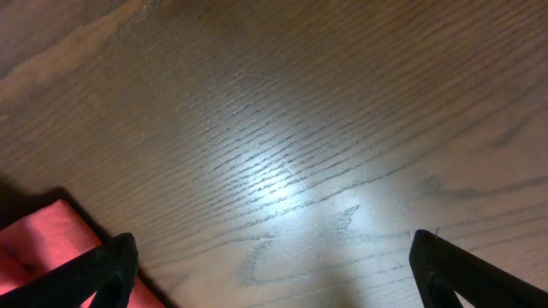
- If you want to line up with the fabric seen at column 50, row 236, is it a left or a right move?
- left
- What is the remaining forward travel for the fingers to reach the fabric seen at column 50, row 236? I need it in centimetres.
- 10.1 centimetres
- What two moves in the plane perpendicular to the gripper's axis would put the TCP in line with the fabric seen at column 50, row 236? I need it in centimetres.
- 18.0 centimetres to the left / 8.3 centimetres down
